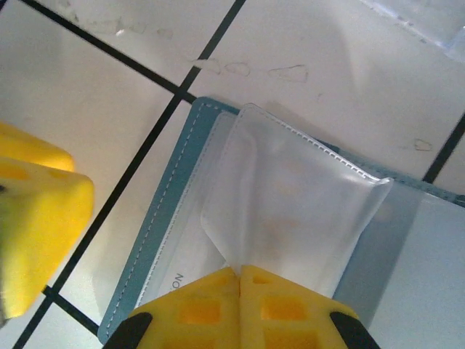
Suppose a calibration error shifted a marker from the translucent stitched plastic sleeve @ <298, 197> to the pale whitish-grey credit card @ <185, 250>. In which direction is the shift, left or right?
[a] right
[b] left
b
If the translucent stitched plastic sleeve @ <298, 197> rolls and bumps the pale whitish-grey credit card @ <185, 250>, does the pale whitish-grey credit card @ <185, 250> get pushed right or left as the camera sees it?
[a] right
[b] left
b
